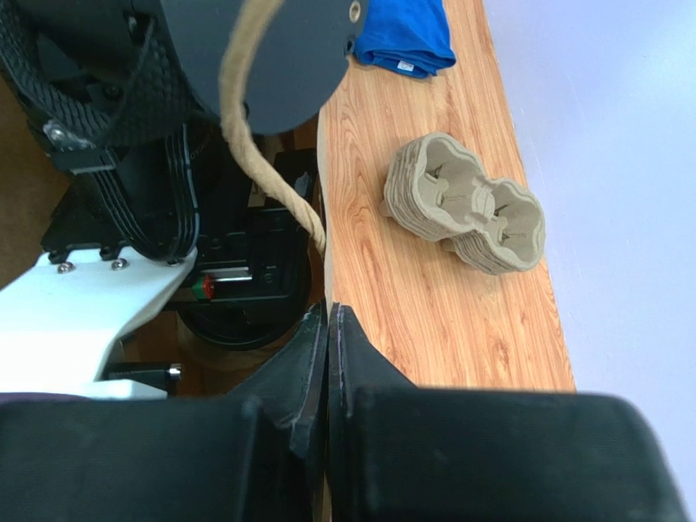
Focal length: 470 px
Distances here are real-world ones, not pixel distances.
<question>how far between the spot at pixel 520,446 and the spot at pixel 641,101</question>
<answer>718mm</answer>
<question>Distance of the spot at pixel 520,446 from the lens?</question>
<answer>32mm</answer>
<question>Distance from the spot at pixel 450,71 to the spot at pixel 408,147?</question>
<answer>240mm</answer>
